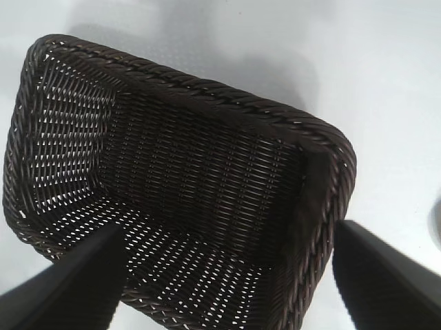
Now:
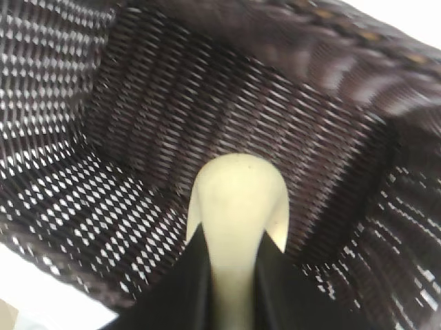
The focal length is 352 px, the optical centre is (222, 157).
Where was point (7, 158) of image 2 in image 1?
[46, 199]
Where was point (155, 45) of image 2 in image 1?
[141, 114]
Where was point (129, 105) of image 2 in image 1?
[128, 157]
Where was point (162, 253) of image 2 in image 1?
[148, 256]
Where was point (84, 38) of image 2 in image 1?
[94, 115]
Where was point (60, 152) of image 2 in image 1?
[82, 193]
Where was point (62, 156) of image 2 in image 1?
[83, 196]
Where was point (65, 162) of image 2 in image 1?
[85, 200]
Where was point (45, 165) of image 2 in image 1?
[71, 203]
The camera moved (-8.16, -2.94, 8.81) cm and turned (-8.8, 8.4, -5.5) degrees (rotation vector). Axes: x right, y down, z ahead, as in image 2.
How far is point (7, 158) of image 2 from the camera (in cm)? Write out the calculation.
In image 1: (46, 199)
Lens distortion: small
Corrected for the turn = (46, 199) rotated by (8.8, -8.4, 5.5) degrees = (-24, 125)
Shift in y = 125 - 158 = -33 px
Pixels from centre = 125 - 157 = -32 px
Depth = (focal length × move down - pixels from centre × move ahead) / shift = (352 × (-2.94) - (-32) × 8.81) / (-33) = (-1034.88 - (-281.92)) / (-33) = -752.96 / (-33) = 22.8 cm
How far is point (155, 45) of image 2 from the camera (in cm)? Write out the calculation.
In image 1: (141, 114)
Lens distortion: small
Corrected for the turn = (141, 114) rotated by (8.8, -8.4, 5.5) degrees = (88, 43)
Shift in x = 88 - 155 = -67 px
Pixels from centre = 88 - 222 = -134 px
Depth = (focal length × move right - pixels from centre × move ahead) / shift = (352 × (-8.16) - (-134) × 8.81) / (-67) = (-2872.32 - (-1180.54)) / (-67) = -1691.78 / (-67) = 25.3 cm
